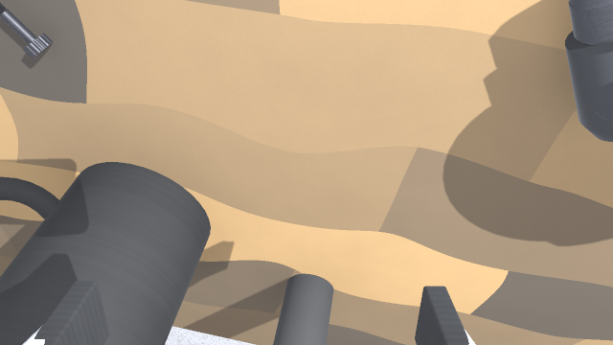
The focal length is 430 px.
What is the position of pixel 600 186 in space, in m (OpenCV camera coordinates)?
(0.112, 0.005, 0.165)

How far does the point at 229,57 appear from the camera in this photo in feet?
0.503

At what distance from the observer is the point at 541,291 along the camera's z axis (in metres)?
0.218

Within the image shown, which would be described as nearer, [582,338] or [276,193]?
[276,193]

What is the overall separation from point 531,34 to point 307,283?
0.165 metres

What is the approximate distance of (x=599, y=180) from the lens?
0.535ft

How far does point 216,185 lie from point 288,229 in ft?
0.140

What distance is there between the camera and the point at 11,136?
0.671ft

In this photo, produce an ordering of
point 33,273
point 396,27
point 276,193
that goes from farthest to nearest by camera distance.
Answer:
1. point 276,193
2. point 33,273
3. point 396,27

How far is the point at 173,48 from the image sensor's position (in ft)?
0.508

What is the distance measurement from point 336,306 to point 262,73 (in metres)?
0.163

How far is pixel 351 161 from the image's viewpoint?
17.8 centimetres

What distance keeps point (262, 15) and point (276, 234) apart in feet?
0.383

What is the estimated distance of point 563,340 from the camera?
0.809ft

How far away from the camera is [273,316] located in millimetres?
288

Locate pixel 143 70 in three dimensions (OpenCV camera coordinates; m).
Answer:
(-0.062, -0.039, 0.164)

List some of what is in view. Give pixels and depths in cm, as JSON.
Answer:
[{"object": "bolt", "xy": [25, 34], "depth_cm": 15.4}, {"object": "plug", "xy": [592, 64], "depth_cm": 11.6}, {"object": "mug", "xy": [108, 245], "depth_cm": 17.4}]

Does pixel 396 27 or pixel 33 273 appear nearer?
pixel 396 27
